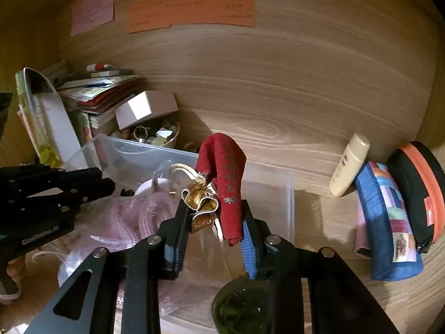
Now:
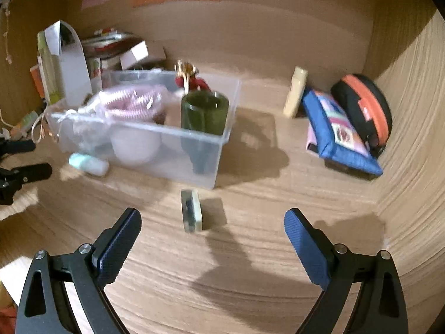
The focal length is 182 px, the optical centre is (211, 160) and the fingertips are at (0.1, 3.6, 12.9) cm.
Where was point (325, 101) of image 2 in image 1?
[385, 188]
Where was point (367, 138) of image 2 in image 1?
[422, 245]
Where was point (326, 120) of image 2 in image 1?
[387, 228]
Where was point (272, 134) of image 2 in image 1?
[318, 228]
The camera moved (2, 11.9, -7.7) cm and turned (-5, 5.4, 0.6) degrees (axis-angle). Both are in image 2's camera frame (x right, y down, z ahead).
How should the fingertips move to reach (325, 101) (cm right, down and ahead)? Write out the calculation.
Same point in image 1: (385, 188)
Lens distortion: too large to triangulate
Estimated depth ≈ 25.2 cm
Right of the camera ≈ 19.2 cm
Down from the camera ≈ -10.0 cm
Offset = (right, down, depth) - fingertips = (19.2, -10.0, 25.2) - (0.1, 3.6, 12.9) = (19.1, -13.6, 12.3) cm
Between the fingers? no
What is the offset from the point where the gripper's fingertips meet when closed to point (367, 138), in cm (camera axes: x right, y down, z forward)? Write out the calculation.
Same point in image 1: (422, 245)
Lens distortion: too large to triangulate
Estimated depth ≈ 18.7 cm
Right of the camera ≈ 22.1 cm
Down from the camera ≈ -3.1 cm
Offset = (right, down, depth) - fingertips = (22.1, -3.1, 18.7) - (0.1, 3.6, 12.9) = (22.0, -6.7, 5.8) cm
Between the fingers? no
